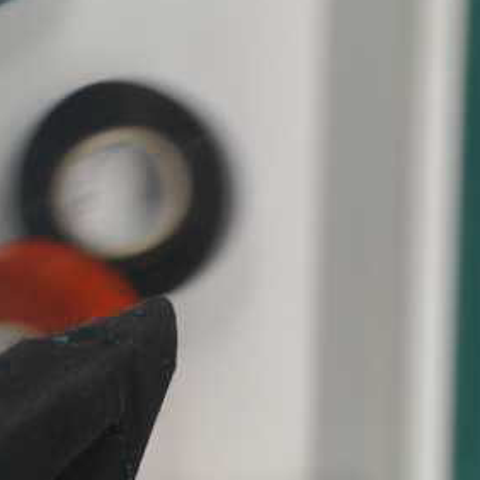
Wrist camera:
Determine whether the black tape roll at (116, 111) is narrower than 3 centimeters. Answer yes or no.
no
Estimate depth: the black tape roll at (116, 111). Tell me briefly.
32.3 centimeters from the camera.
